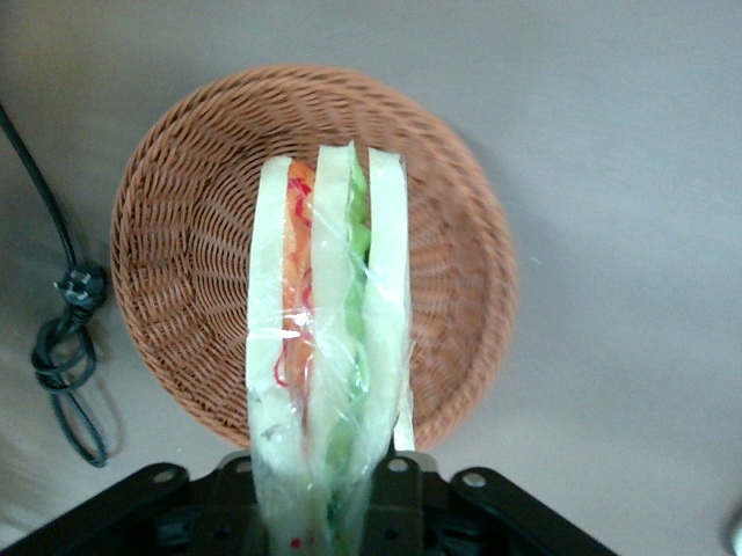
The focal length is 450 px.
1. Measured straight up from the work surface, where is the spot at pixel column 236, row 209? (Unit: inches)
0.7 in.
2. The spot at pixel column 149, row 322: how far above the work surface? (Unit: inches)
1.8 in.
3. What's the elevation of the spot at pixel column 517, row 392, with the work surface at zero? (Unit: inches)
0.0 in.
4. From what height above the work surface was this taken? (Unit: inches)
13.2 in.
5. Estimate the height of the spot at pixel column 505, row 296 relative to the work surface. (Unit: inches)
2.3 in.
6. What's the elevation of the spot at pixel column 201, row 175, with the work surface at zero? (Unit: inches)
0.8 in.
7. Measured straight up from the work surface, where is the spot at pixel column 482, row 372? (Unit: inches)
2.3 in.
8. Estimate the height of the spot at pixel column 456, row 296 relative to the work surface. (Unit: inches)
0.8 in.
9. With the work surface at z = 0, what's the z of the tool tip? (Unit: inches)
7.9 in.
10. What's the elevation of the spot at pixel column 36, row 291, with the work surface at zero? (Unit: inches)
0.0 in.
